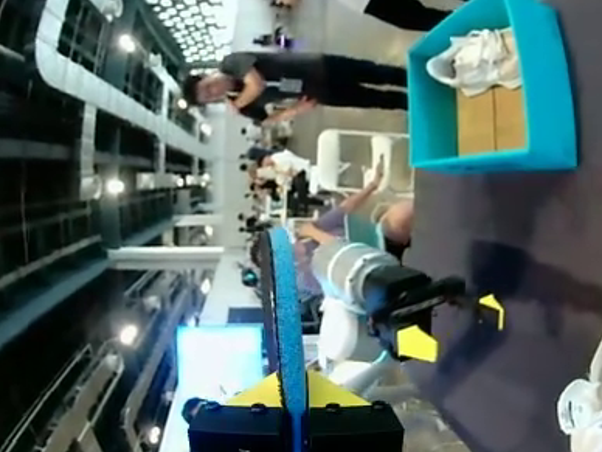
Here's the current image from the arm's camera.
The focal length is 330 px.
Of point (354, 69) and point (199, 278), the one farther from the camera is point (199, 278).
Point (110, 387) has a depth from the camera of 14 ft.
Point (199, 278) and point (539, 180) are 22 ft apart.
